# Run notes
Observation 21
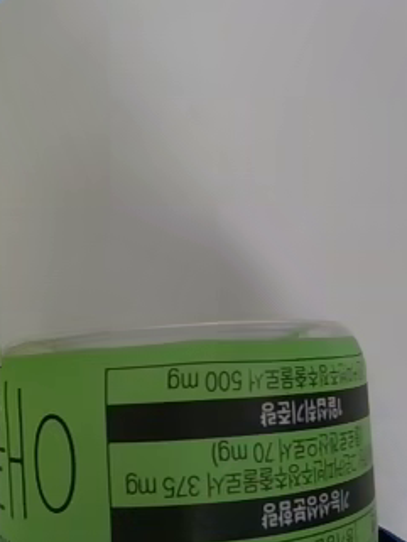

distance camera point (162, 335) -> ~0.177 meters
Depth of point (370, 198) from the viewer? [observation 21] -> ~0.186 meters
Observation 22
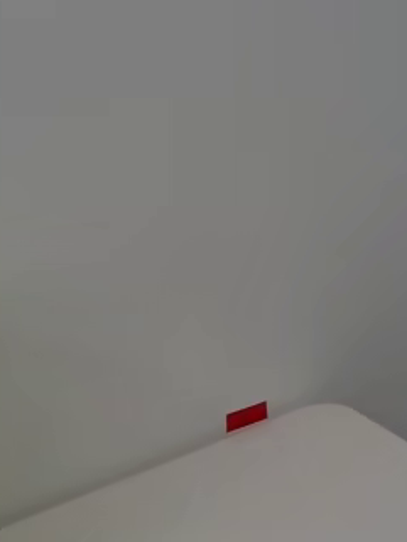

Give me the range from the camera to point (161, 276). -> ~0.578 meters
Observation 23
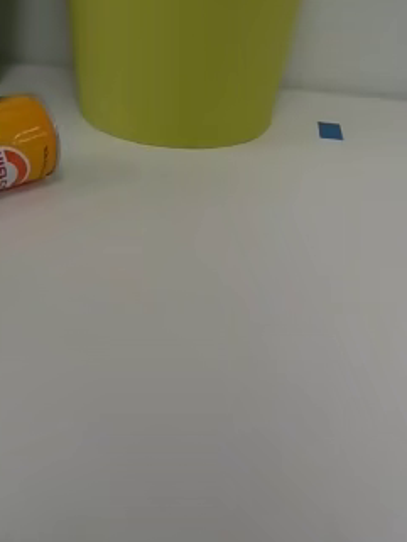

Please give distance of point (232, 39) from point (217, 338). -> ~0.242 meters
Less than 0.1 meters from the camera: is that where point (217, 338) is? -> no
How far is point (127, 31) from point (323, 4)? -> ~0.237 meters
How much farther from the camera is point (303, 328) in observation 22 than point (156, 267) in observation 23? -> 0.292 meters
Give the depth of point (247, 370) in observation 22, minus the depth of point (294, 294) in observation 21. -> 0.449 meters
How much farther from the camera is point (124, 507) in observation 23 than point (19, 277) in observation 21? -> 0.031 meters
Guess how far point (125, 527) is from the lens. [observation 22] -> ~0.520 meters
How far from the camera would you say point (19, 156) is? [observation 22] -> ~0.512 meters
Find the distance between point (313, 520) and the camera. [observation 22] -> ~0.482 meters
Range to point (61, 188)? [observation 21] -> ~0.192 meters
